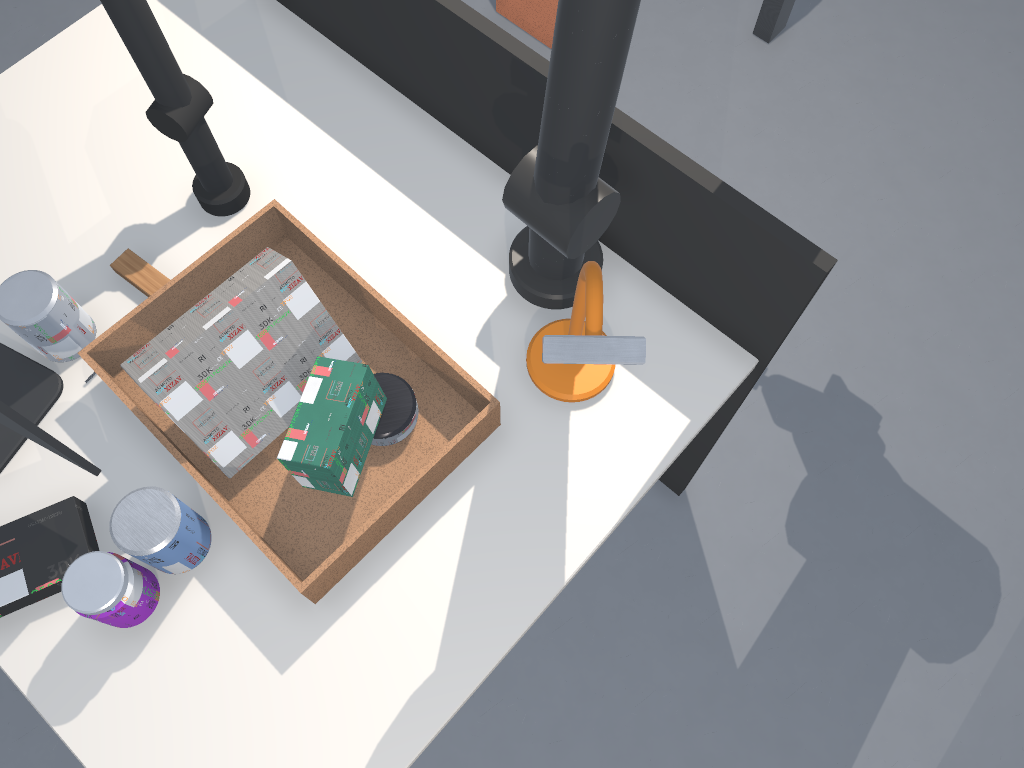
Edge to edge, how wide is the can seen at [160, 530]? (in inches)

Approx. 3 inches

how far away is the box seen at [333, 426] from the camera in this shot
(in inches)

Approx. 36 inches

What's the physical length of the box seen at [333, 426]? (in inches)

Approx. 6 inches

